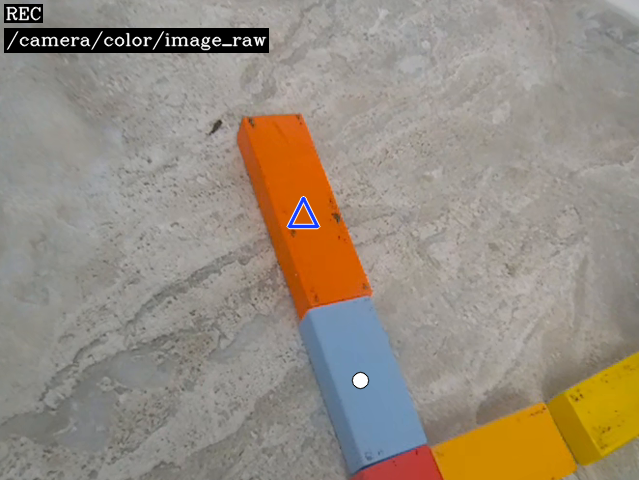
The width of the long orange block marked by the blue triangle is 3.2 cm.
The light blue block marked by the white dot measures 3.2 cm across.
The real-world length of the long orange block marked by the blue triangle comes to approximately 8.6 cm.
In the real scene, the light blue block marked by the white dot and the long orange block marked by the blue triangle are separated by 7.1 cm, point to point.
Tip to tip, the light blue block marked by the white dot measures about 5.9 cm.
